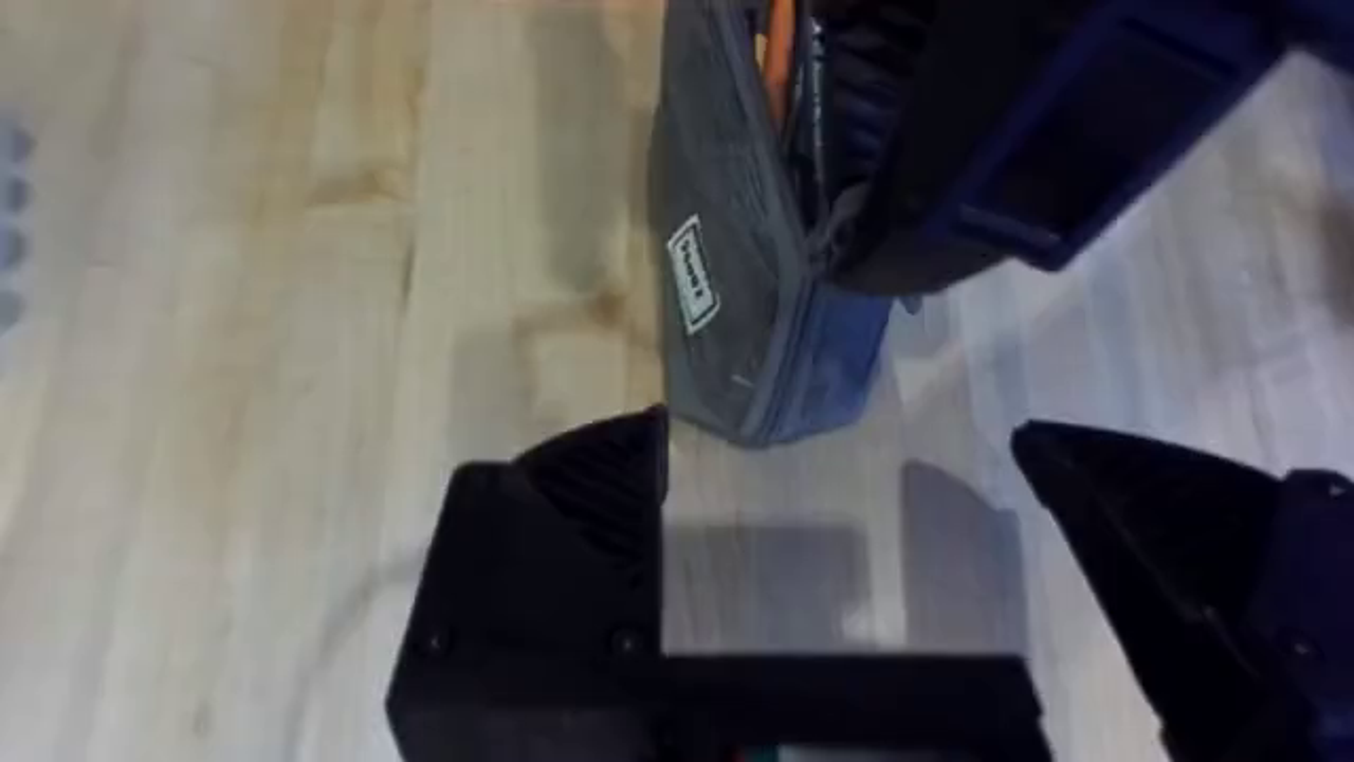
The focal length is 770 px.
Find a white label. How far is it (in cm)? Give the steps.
Position in the image: (699, 295)
Endpoints: (680, 226), (705, 325)
Apparent size = sqrt((705 - 680)^2 + (325 - 226)^2) = 102 px
True size ≈ 3.5 cm
Depth = focal length * true size / apparent size = 770 * 3.5 / 102 = 26.4 cm
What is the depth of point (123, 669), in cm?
26.9
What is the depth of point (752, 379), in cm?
24.6
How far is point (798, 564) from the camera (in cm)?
28.4
